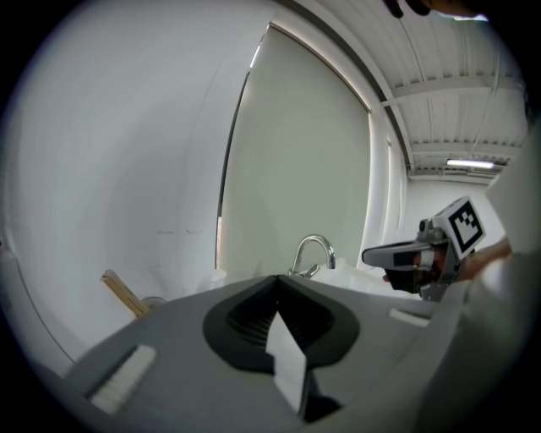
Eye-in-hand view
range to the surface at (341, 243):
972 mm
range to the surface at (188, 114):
245 mm
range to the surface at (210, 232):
317 mm
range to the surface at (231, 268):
508 mm
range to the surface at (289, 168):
606 mm
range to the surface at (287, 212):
630 mm
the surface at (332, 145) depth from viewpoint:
780 mm
